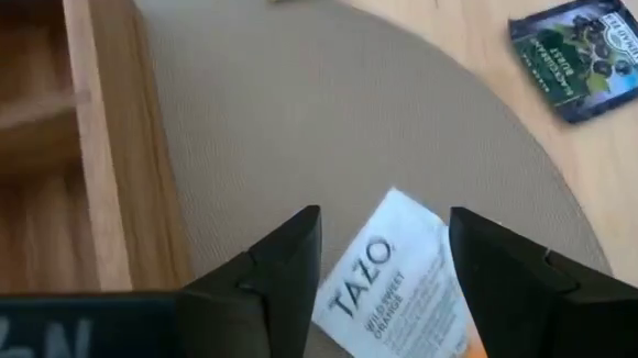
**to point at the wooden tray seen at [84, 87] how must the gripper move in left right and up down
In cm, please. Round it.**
10 left / 4 up

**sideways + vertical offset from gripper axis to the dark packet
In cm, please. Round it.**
12 right / 4 up

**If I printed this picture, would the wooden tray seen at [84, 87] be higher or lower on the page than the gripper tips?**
higher

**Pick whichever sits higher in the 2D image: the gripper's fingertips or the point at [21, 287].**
the gripper's fingertips

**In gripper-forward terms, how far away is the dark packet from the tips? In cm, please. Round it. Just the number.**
10

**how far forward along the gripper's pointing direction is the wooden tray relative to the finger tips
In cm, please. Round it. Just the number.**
2

